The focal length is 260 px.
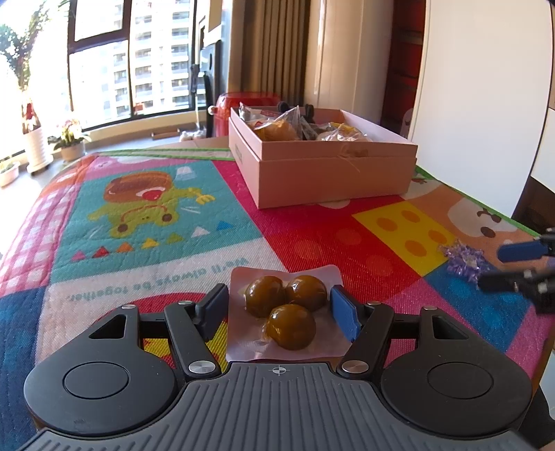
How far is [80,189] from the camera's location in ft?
0.878

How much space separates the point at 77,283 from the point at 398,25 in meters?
1.331

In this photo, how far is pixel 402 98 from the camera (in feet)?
3.117

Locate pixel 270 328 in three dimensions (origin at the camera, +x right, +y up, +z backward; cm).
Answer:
(-0.4, -5.1, -12.5)

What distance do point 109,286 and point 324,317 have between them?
150 mm

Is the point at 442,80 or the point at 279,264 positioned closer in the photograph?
the point at 279,264

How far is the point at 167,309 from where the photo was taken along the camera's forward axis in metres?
0.090

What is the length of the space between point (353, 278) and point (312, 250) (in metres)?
0.041

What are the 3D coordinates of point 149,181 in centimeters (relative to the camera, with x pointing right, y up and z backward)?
(-16.1, 5.8, -29.3)

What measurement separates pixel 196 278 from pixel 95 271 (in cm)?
8.6

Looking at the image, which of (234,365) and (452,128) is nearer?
(234,365)

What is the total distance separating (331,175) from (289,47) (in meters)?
0.960

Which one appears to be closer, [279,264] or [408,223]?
[279,264]

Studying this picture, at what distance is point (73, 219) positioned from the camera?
21.7cm

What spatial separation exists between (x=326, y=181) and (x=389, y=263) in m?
0.104

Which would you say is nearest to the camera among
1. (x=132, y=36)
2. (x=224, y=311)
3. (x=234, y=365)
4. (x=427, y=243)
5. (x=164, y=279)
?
(x=234, y=365)

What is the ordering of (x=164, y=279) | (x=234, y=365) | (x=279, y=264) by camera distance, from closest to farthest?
(x=234, y=365)
(x=164, y=279)
(x=279, y=264)

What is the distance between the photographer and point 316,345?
126 millimetres

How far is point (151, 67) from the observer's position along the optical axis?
6.844 feet

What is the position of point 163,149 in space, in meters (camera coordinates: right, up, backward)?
(-0.195, 0.132, -0.394)

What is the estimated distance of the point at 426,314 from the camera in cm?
8.3

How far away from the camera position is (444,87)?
59.3cm

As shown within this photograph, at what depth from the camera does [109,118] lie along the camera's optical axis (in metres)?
2.178
